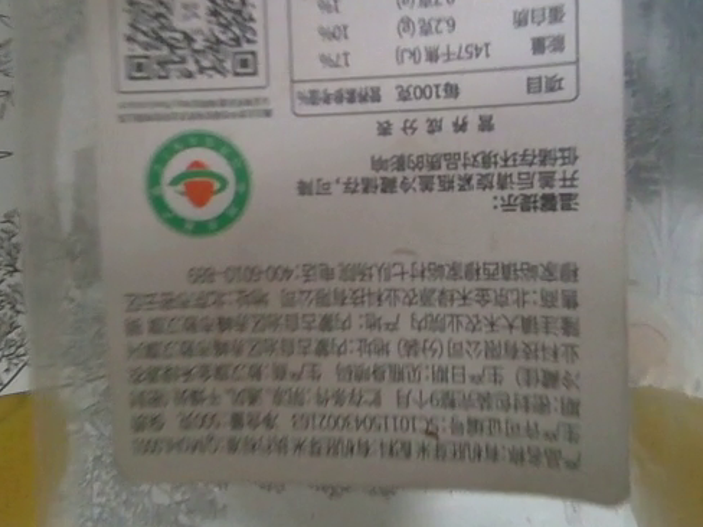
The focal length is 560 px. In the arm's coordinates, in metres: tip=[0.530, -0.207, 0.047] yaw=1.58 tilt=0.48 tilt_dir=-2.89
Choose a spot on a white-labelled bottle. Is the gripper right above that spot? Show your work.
White-labelled bottle: pixel (363, 196)
Going straight down, the gripper lands at: (348, 376)
Gap right in the picture: about 0.004 m
Gap up in the picture: about 0.038 m
Picture right, in the arm's axes = (cos(yaw), sin(yaw)) = (cos(1.58), sin(1.58)) = (-0.009, 1.000)
Picture up, in the arm's axes = (-sin(yaw), cos(yaw)) = (-1.000, -0.009)
Move = gap right * picture right + gap up * picture up = 0.004 * (-0.009, 1.000) + 0.038 * (-1.000, -0.009) = (-0.038, 0.004) m
Goal = tip + move = (0.530, -0.207) + (-0.038, 0.004) = (0.492, -0.203) m
Distance to move = sqrt((-0.038)^2 + 0.004^2) = 0.038 m
Lined up (within 0.02 m)? 0.038 >= 0.02, so no
